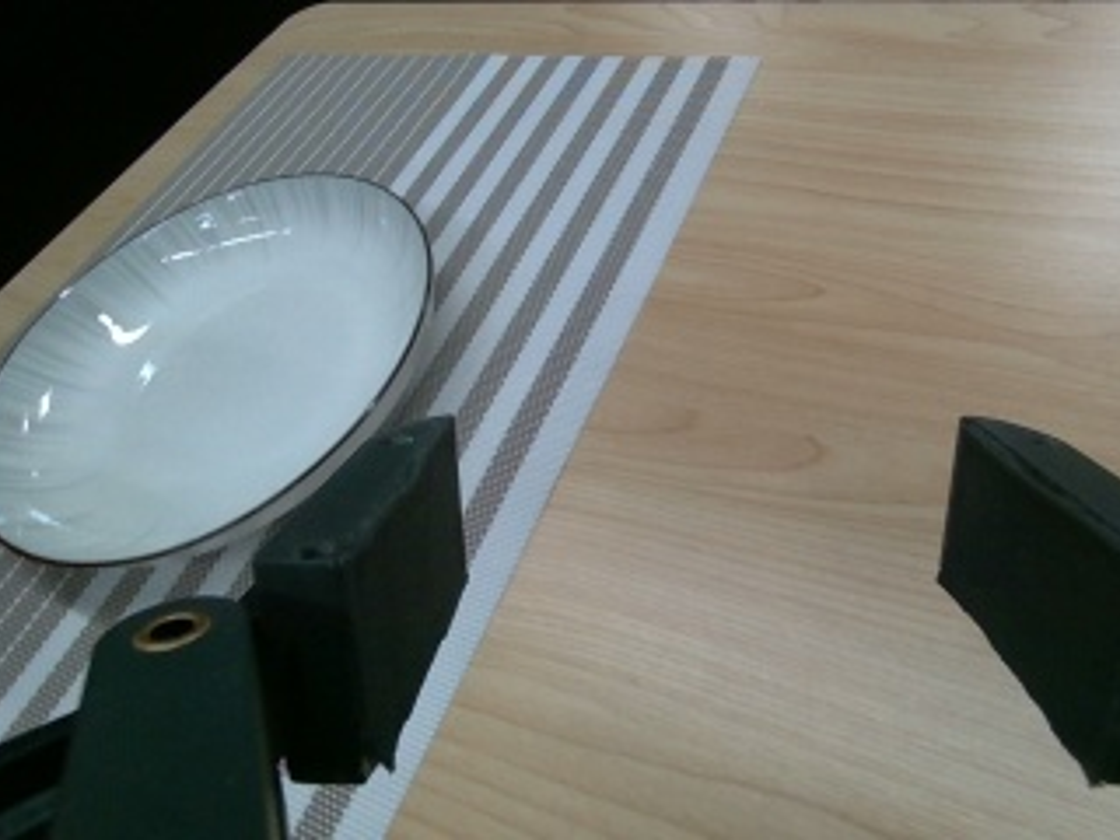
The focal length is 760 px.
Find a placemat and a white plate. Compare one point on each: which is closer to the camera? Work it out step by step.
Placemat: pixel (544, 152), depth: about 34.7 cm
White plate: pixel (204, 376), depth: about 31.2 cm
Compare the depths: 31.2 < 34.7
Closer: white plate
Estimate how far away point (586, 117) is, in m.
0.35
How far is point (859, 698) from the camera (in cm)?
19.0
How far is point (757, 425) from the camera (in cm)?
24.1
